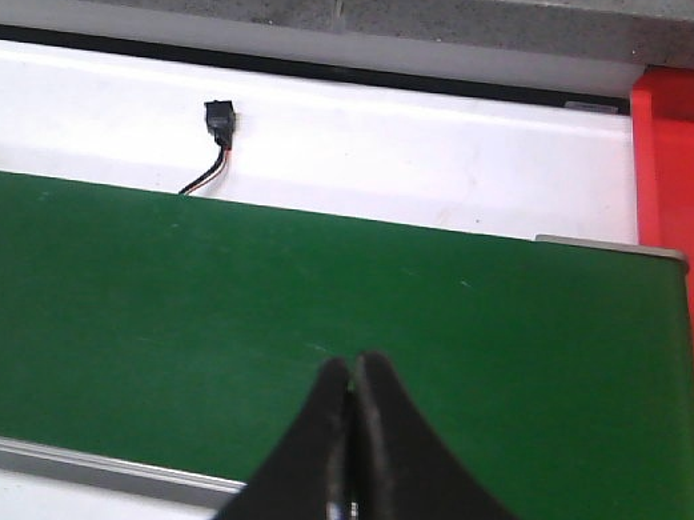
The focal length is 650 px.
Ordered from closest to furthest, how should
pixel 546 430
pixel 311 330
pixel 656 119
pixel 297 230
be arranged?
pixel 546 430 → pixel 311 330 → pixel 297 230 → pixel 656 119

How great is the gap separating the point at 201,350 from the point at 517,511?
0.163 m

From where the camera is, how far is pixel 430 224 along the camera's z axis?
446 millimetres

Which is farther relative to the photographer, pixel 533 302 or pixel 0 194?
pixel 0 194

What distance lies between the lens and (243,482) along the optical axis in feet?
0.969

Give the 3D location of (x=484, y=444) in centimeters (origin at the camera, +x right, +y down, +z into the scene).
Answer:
(6.2, 8.3, 30.0)

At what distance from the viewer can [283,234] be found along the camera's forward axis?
0.361m

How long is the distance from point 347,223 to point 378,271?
0.116 ft

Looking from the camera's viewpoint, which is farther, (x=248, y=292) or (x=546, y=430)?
(x=248, y=292)

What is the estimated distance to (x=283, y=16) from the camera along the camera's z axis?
0.469m

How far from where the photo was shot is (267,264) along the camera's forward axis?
352 mm

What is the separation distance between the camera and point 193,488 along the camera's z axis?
0.309m

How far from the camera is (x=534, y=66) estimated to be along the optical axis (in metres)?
0.478

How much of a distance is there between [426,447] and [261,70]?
493mm

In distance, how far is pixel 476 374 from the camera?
31.7 cm

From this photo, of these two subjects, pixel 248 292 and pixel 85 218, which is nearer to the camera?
pixel 248 292

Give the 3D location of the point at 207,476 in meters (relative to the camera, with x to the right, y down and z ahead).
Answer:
(-0.062, 0.096, 0.298)

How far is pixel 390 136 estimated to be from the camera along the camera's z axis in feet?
1.609

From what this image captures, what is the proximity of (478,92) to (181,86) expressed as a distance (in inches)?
9.38

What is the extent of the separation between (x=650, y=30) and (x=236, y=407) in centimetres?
34.6

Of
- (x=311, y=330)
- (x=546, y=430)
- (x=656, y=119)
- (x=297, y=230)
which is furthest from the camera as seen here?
(x=656, y=119)

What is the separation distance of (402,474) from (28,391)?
0.293m

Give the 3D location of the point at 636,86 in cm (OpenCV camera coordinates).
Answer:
(20.8, -12.5, 47.0)
